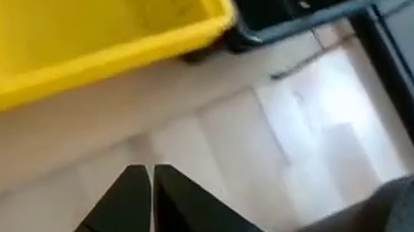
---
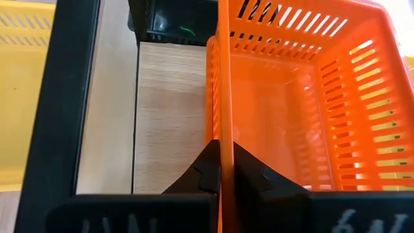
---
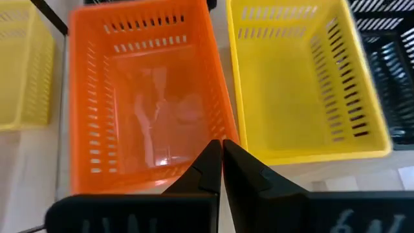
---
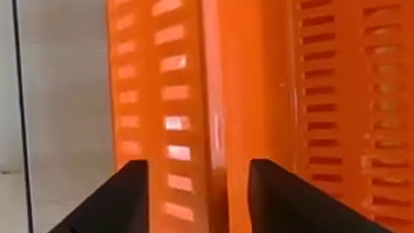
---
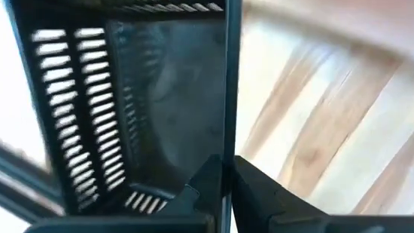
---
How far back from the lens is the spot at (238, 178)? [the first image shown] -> 31.6 centimeters
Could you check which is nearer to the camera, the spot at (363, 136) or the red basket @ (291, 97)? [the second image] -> the spot at (363, 136)
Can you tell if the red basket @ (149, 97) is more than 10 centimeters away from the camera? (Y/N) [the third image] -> Y
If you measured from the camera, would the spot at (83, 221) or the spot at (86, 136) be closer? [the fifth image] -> the spot at (83, 221)
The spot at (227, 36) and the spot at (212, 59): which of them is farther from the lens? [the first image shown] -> the spot at (212, 59)
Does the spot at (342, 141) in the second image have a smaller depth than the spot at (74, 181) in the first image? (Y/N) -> Y
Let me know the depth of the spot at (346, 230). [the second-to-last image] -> 7.5 centimeters
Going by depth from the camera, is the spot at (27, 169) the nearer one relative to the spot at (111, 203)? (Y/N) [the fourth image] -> N
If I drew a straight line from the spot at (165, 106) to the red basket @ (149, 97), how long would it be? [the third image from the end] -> 1.9 centimeters
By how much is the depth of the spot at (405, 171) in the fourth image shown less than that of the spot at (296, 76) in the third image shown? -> 4.5 centimeters
